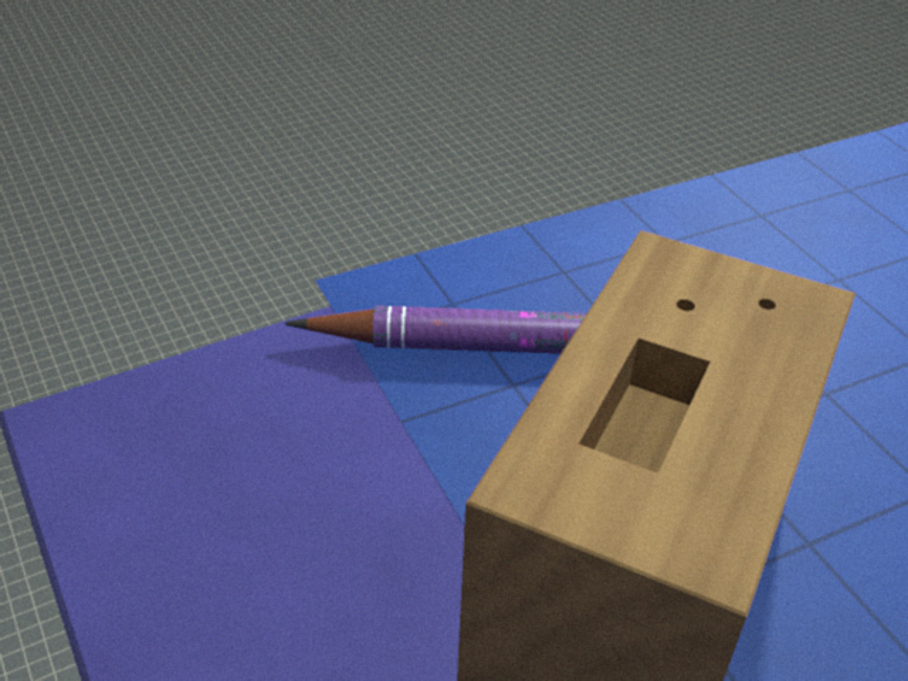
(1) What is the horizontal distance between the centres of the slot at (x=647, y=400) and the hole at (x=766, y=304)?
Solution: 5 cm.
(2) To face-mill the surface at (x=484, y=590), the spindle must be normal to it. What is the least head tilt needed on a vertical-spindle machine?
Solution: 90°.
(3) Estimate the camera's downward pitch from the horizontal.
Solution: 41°.
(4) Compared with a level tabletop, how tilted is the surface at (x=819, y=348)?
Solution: 0°.
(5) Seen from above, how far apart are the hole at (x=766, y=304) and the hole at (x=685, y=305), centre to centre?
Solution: 2 cm.
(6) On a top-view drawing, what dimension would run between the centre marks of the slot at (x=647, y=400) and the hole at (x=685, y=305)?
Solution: 4 cm.
